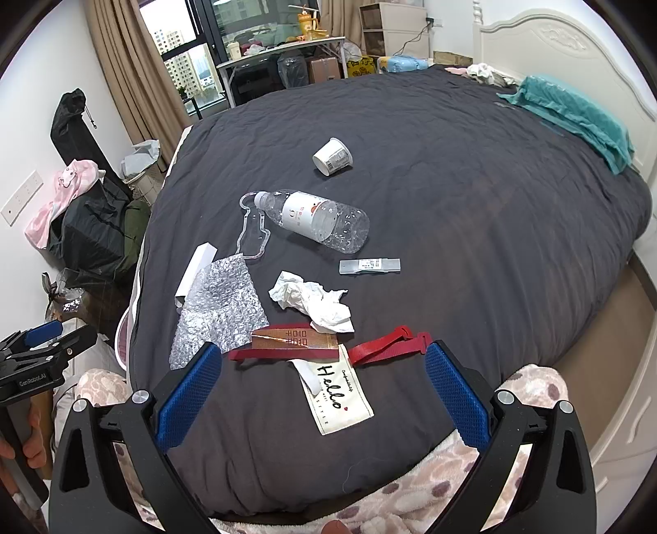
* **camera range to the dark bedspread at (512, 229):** 34.1cm
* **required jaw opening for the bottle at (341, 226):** 5.8cm
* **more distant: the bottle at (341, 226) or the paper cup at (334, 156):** the paper cup
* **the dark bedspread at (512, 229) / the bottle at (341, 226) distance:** 30.2cm
